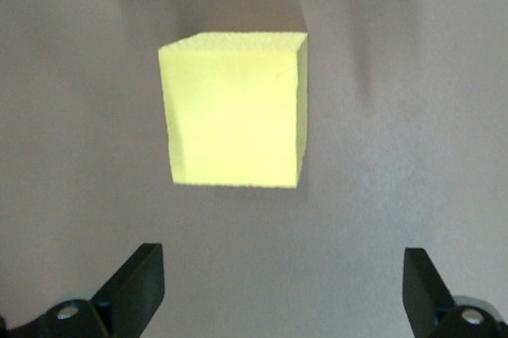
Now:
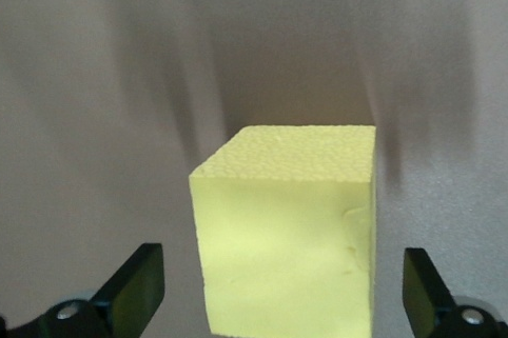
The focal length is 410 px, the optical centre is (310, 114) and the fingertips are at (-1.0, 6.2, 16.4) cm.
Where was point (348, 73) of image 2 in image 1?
out of view
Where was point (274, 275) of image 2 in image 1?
[224, 128]
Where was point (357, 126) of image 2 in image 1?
[292, 32]
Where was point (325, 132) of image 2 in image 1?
[266, 34]
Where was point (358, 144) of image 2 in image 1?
[292, 39]
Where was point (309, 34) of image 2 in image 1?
out of view
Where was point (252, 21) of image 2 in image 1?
out of view
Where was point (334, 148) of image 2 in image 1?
[272, 41]
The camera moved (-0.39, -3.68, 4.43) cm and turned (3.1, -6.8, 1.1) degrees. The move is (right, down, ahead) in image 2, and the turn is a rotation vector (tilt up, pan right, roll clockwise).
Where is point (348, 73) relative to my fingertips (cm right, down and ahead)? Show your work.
Match in image 1: out of view, so can't triangulate
Depth by eye ~ 17.4 cm
Right of the camera = (x - centre x) * depth / focal length = (348 - 310) * 17.4 / 410 = 1.6 cm
Down from the camera = (y - centre y) * depth / focal length = (73 - 114) * 17.4 / 410 = -1.7 cm
From the fingertips = (right, down, depth) - fingertips = (1.6, -1.7, 17.4) - (-1.0, 6.2, 16.4) = (2.6, -7.9, 1.0) cm
Is that point where the fingertips would close? no
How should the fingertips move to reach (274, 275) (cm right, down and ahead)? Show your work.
Match in image 1: (224, 128)
Lens distortion: small
Without the rotation = (224, 128) rotated by (-3.1, 6.8, -1.1) degrees = (274, 151)
Shift in y = 151 - 275 = -124 px
Pixels from centre = 151 - 114 = 37 px
Depth = (focal length * move down - pixels from centre * move ahead) / shift = (410 * (-3.68) - 37 * 4.43) / (-124) = (-1508.8 - 163.91) / (-124) = -1672.71 / (-124) = 13.5 cm
Right of the camera = (x - centre x) * depth / focal length = (274 - 310) * 13.5 / 410 = -1.2 cm
Down from the camera = (y - centre y) * depth / focal length = (275 - 114) * 13.5 / 410 = 5.3 cm
From the fingertips = (right, down, depth) - fingertips = (-1.2, 5.3, 13.5) - (-1.0, 6.2, 16.4) = (-0.2, -0.9, -2.9) cm
Is that point where the fingertips would close? maybe
